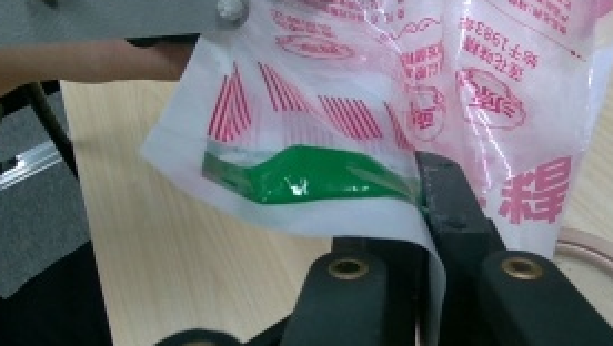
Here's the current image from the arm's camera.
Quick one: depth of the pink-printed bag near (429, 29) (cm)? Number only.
14.1
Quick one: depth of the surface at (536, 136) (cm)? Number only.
12.9
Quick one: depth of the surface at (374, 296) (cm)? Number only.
6.6
